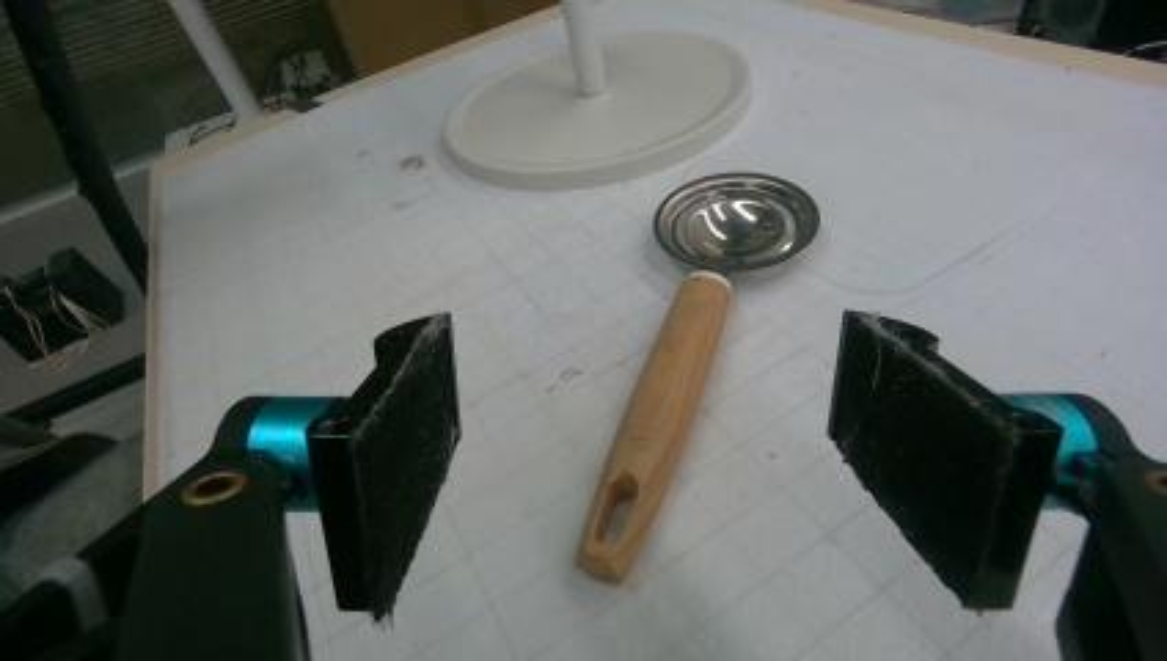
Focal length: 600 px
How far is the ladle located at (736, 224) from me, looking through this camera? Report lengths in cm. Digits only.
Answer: 26.7
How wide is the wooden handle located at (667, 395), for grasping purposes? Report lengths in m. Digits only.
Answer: 0.020
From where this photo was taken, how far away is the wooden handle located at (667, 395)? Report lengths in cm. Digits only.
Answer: 19.8
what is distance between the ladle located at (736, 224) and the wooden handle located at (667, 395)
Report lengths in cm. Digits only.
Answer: 10.5
